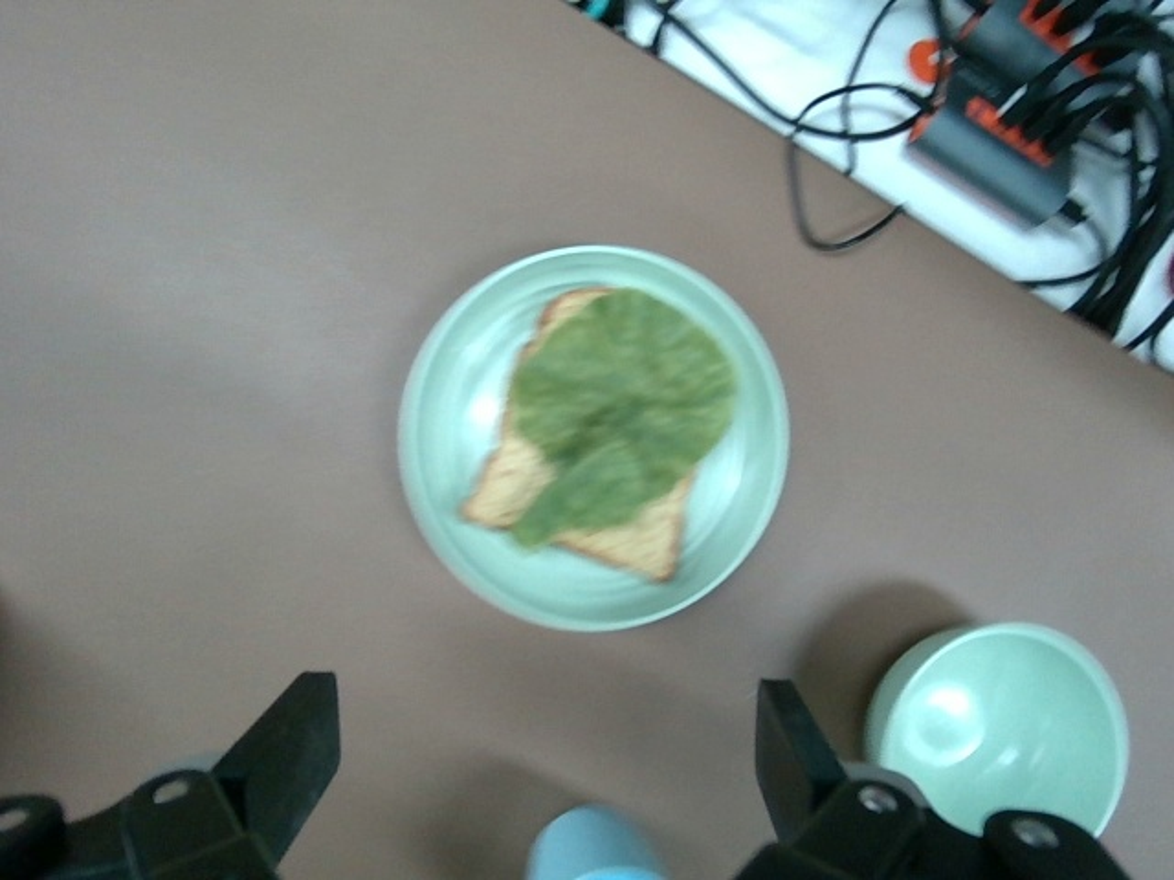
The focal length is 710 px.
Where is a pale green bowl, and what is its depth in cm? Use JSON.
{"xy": [996, 728], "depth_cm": 40.5}
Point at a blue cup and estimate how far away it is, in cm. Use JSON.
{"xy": [598, 847], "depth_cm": 33.9}
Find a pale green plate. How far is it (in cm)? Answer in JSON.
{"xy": [740, 497], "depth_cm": 39.2}
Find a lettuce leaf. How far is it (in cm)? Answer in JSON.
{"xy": [620, 411], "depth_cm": 36.7}
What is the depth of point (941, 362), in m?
0.420
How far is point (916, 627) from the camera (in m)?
0.417
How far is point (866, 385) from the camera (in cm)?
41.4
